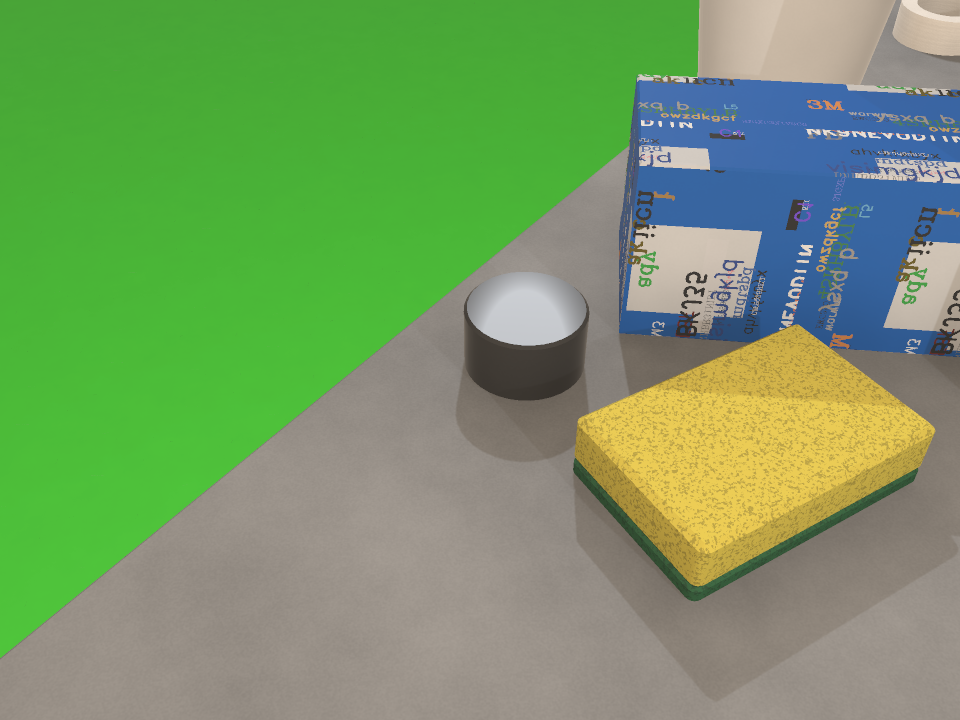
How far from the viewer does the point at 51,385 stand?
67.46 inches

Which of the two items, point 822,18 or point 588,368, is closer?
point 588,368

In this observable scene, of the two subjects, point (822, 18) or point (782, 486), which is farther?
point (822, 18)

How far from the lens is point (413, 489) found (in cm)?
30.6

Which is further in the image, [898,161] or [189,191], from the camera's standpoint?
[189,191]

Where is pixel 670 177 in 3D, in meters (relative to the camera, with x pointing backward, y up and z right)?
(-0.318, 0.059, 0.062)

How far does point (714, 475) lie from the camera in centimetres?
27.8

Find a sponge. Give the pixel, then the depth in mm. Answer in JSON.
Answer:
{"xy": [747, 457], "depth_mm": 283}

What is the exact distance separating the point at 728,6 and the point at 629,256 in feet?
0.43

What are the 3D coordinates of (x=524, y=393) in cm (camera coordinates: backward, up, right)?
(-33.3, -1.1, 1.5)

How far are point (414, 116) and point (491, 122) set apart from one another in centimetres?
19.7

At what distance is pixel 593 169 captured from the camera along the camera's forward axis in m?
2.28

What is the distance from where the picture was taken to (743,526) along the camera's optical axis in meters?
0.27

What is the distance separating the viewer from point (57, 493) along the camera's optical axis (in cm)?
152.6

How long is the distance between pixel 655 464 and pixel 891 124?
15.4 centimetres

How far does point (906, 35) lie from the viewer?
55.6 cm

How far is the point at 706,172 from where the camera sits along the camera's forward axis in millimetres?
316

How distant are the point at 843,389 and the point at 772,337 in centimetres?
3.0
